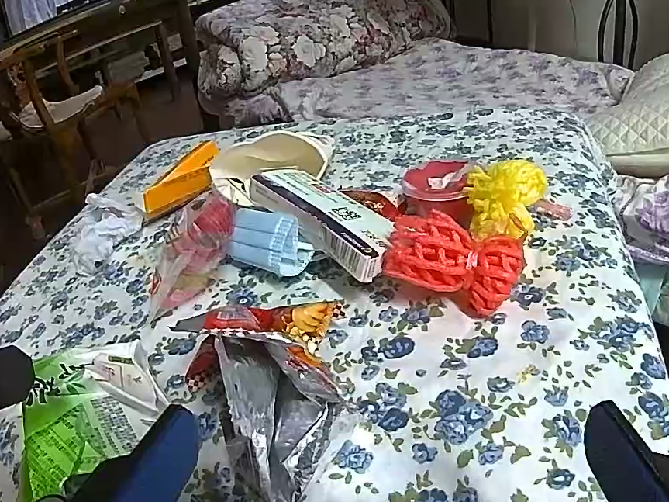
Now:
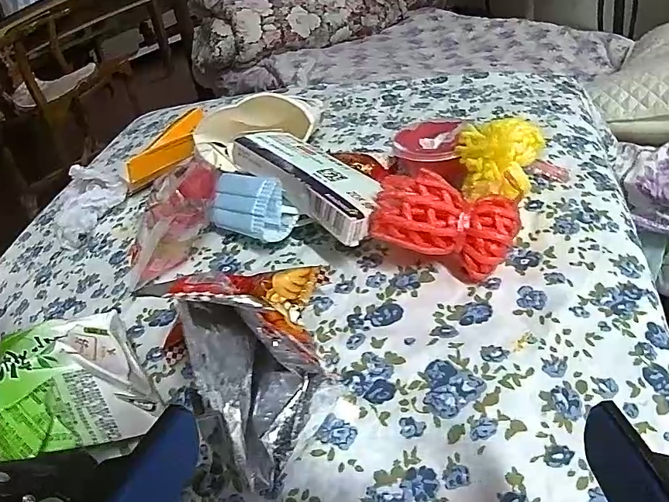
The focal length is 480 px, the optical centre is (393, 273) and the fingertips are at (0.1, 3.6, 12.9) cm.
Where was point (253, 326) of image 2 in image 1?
[281, 359]
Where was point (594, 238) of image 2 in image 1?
[593, 274]
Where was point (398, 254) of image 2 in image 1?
[409, 290]
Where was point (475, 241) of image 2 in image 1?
[482, 279]
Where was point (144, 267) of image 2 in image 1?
[164, 297]
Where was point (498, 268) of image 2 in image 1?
[503, 304]
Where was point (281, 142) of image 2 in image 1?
[297, 180]
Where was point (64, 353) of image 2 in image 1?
[93, 380]
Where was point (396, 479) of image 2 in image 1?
[410, 500]
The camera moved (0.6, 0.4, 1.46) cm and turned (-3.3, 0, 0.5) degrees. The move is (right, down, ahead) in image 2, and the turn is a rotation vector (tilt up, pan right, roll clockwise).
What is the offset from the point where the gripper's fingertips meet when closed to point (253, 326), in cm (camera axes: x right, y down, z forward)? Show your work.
Same point in image 1: (281, 359)
Lens distortion: small
Without the rotation = (281, 359) rotated by (3.3, 0, -0.5) degrees = (283, 332)
Shift in x = 283 − 253 = 30 px
Pixels from centre = 283 − 393 = -110 px
Depth = (focal length × move right − pixels from centre × move ahead) ÷ shift = (480 × 0.6 − (-110) × 1.46) ÷ 30 = (288 − (-160.6)) ÷ 30 = 448.6 ÷ 30 = 15.0 cm
Right of the camera = (x − centre x) × depth ÷ focal length = (253 − 393) × 15.0 ÷ 480 = -4.4 cm
Down from the camera = (y − centre y) × depth ÷ focal length = (326 − 273) × 15.0 ÷ 480 = 1.7 cm
Offset = (right, down, depth) − fingertips = (-4.4, 1.7, 15.0) − (0.1, 3.6, 12.9) = (-4.5, -1.9, 2.1) cm
Between the fingers? no
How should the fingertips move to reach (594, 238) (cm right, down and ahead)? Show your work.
Same point in image 1: (593, 274)
Lens distortion: small
Without the rotation = (593, 274) rotated by (3.3, 0, -0.5) degrees = (593, 245)
Shift in y = 245 − 238 = 7 px, too small to triangulate
Estimated depth ≈ 24.5 cm
Right of the camera ≈ 11.0 cm
Down from the camera ≈ -1.9 cm
Offset = (right, down, depth) − fingertips = (11.0, -1.9, 24.5) − (0.1, 3.6, 12.9) = (10.9, -5.5, 11.6) cm
Between the fingers? no
